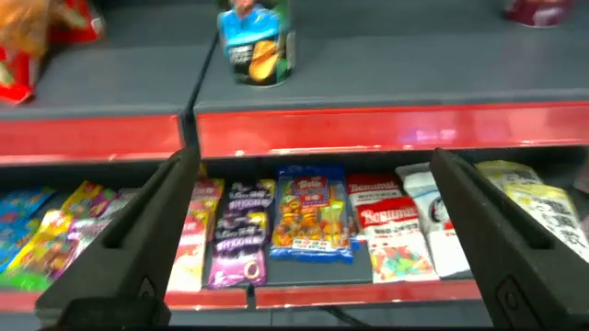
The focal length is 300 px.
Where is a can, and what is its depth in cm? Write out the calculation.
Position in the image: (256, 33)
Edge pixels: (220, 43), (294, 43)
Apparent size = 294 - 220 = 74 px
True size ~ 6.6 cm
Depth = focal length * true size / apparent size = 300 * 6.6 / 74 = 26.8 cm
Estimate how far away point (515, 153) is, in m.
0.739
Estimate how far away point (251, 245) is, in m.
0.608
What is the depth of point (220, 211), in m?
0.678
